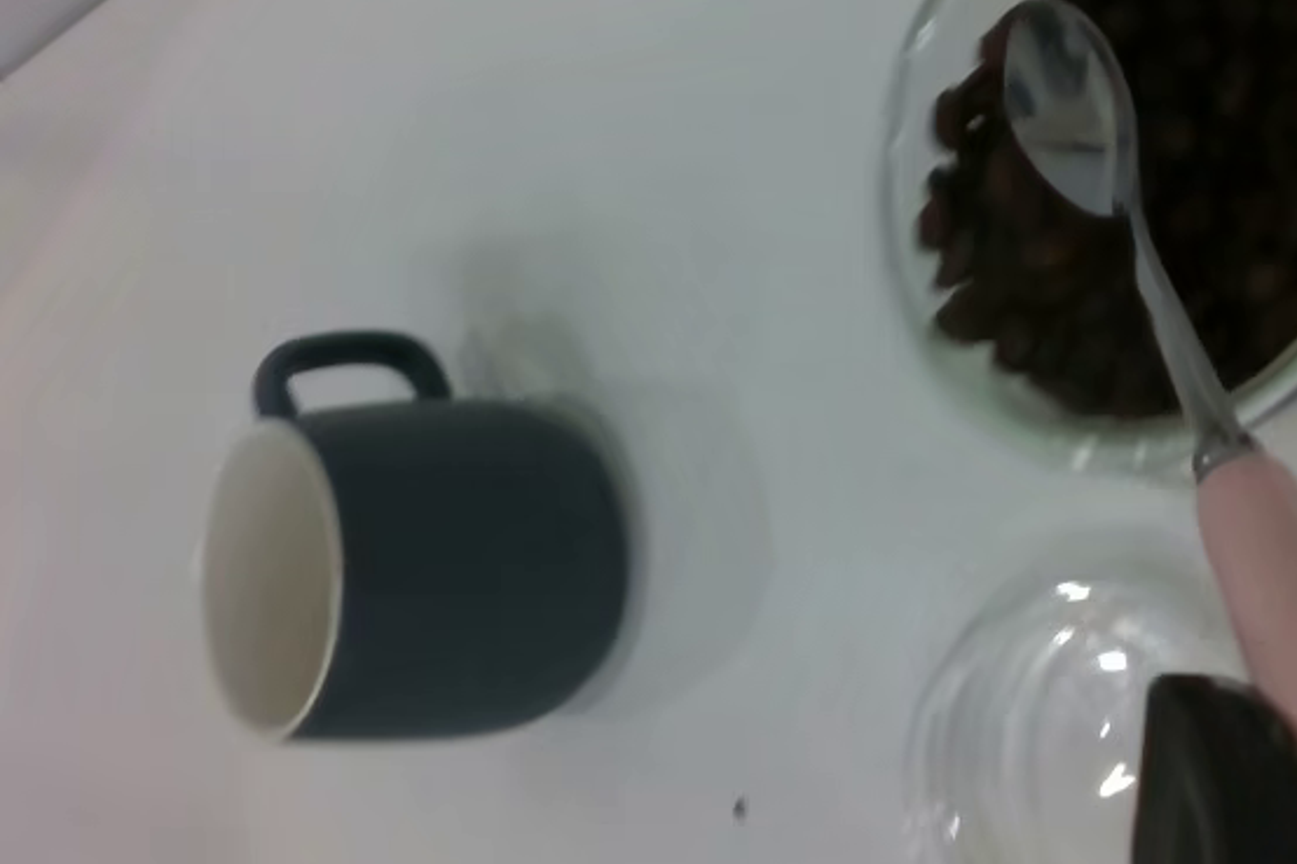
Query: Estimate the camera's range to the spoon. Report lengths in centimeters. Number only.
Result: 20.5
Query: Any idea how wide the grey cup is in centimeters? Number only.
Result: 11.2
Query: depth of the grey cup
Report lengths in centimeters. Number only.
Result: 33.9
